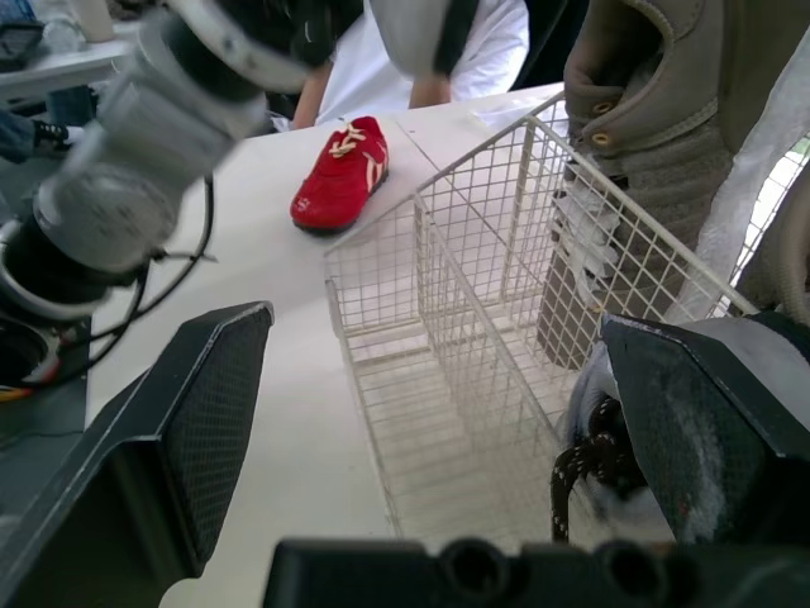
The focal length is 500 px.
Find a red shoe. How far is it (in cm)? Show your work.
Location: (349, 170)
Opposite edges: (317, 161), (371, 193)
Span in pixels = √((371 - 317)² + (193 - 161)²) = 63 px
Actual span ≈ 6.8 cm
Distance from the camera = focal length · actual span / span in pixels = 500 · 6.8 / 63 = 54.0 cm
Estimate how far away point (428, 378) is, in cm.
36.9
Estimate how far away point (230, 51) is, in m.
0.192
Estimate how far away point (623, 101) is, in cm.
21.1
